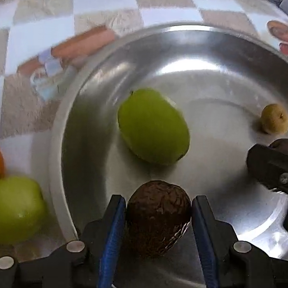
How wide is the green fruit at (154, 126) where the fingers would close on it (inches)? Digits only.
2.0

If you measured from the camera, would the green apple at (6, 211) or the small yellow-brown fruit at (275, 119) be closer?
green apple

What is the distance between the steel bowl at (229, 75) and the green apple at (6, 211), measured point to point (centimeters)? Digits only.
20.2

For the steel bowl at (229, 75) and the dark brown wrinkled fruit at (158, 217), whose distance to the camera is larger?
steel bowl

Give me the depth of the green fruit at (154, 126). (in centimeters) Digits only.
13.8

